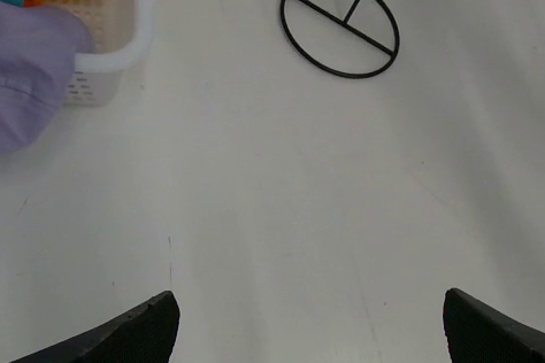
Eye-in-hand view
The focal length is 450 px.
Along the camera's depth axis, the lilac hat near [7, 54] relative to the basket near [117, 8] is closer.
The correct sideways move for the gripper to avoid the lilac hat is to the right.
The correct sideways move for the gripper to line up with the basket near [117, 8] is to the left.
